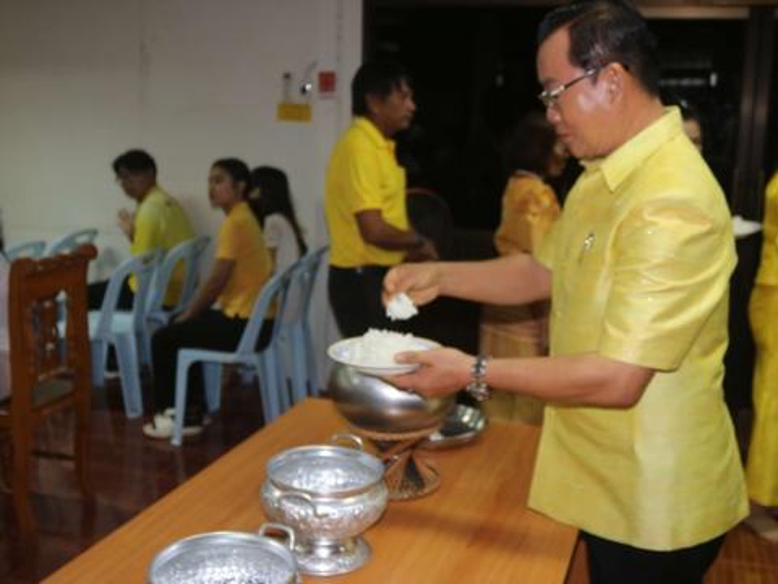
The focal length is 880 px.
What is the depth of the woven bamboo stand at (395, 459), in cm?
156.9
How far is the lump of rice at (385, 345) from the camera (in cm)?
149.3
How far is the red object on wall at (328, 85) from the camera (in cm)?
428.1
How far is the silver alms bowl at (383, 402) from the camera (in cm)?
152.8
